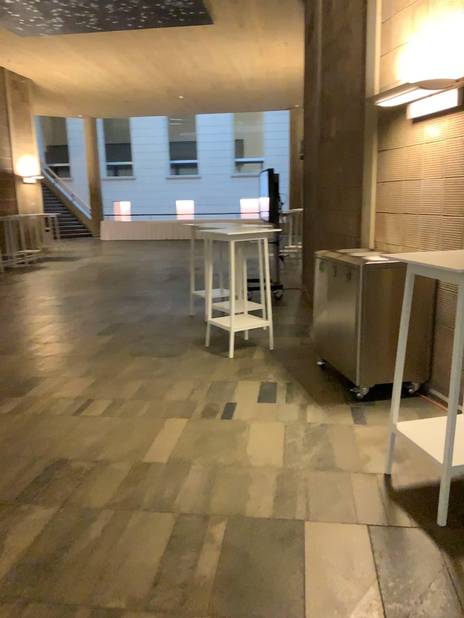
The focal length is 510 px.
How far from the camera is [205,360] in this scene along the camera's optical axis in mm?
4770

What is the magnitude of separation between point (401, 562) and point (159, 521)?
3.49 feet

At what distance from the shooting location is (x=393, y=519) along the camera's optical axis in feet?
7.74

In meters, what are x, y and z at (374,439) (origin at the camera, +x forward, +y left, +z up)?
(3.11, -0.87, -0.83)

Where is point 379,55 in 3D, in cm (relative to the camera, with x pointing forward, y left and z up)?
(418, -121, 201)

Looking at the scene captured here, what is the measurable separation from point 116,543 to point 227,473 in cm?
74

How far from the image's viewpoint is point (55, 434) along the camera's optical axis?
326cm

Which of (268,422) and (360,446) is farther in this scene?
(268,422)

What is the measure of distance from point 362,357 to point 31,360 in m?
2.99

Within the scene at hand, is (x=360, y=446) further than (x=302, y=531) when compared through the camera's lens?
Yes

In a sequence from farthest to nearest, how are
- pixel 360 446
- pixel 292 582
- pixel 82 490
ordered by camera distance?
pixel 360 446, pixel 82 490, pixel 292 582

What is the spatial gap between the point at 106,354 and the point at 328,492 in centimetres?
290

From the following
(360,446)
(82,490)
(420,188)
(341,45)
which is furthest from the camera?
(341,45)

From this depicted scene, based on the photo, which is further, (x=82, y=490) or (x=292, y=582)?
(x=82, y=490)

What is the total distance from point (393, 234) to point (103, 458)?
9.13 ft

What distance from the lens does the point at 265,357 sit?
4.79 m

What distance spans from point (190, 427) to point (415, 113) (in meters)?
2.73

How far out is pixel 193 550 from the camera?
218cm

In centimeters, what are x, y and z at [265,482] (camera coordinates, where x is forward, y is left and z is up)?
(269, -18, -95)

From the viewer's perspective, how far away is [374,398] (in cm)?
376

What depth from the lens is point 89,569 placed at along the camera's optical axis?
2.07 metres

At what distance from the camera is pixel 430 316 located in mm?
3680

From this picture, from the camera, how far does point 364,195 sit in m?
4.61
